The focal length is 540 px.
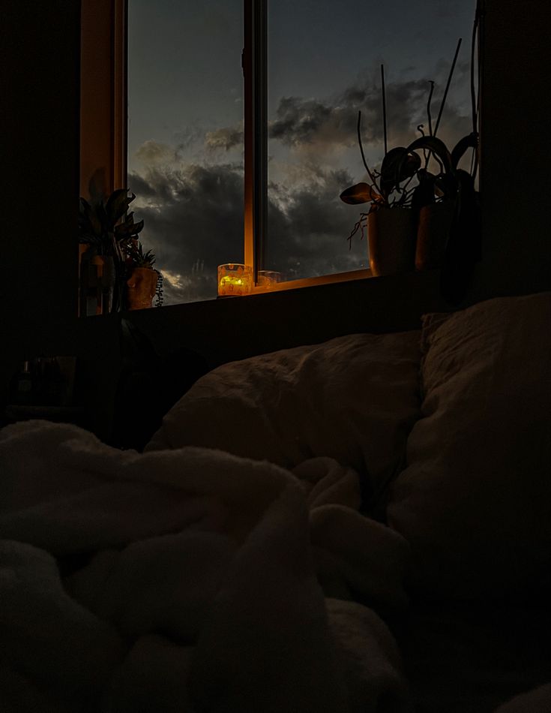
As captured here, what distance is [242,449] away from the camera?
34.6 inches

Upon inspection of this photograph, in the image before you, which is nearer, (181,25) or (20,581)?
(20,581)

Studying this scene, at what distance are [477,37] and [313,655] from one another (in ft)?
5.55

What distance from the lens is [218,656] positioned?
35cm

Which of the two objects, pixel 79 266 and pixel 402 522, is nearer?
pixel 402 522

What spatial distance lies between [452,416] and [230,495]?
0.32m

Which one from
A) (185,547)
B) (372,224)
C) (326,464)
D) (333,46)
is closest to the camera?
(185,547)

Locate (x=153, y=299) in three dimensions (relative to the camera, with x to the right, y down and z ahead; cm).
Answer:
(-54, -26, 238)

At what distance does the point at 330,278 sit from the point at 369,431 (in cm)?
107

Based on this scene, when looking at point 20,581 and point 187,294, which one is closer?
point 20,581

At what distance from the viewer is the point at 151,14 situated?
252cm

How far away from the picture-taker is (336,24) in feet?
6.23

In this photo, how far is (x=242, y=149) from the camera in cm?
220

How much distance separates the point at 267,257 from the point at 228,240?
0.25m

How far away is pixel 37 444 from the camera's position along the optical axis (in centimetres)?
56

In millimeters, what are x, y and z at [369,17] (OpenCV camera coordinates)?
(320, -1147, 1813)

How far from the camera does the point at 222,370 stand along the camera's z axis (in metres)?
1.07

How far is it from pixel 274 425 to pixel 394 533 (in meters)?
0.38

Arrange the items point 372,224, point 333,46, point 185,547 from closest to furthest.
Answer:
point 185,547, point 372,224, point 333,46

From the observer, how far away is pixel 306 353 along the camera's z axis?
1.01 meters

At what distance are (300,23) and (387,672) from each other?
218 cm

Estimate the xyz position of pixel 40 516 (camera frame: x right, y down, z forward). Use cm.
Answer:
(-21, 14, 48)

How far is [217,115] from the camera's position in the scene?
7.48 ft
